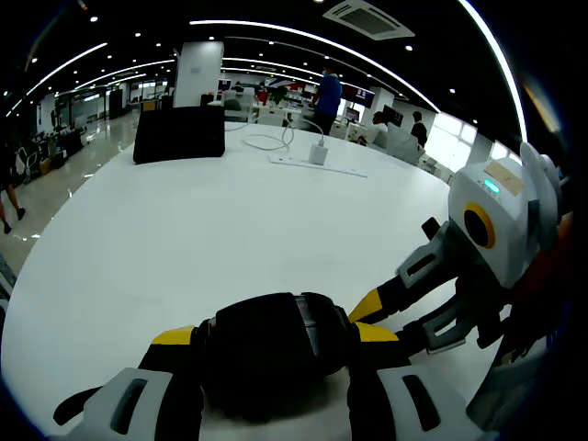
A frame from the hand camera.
what's the real distance the black tape measure at (271, 344) to the surface at (268, 70)
A. 1436 cm
B. 716 cm
B
what's the real distance the surface at (223, 99) to the surface at (432, 304)
A. 321 cm
B. 136 cm
C. 494 cm
D. 209 cm
A
what's the real distance the surface at (430, 289) to the surface at (231, 70)
A. 1020 cm
B. 722 cm
C. 510 cm
D. 361 cm
B
what's the real distance the surface at (374, 211) to the surface at (429, 349)
A. 31 cm
B. 95 cm
C. 18 cm
D. 54 cm
A
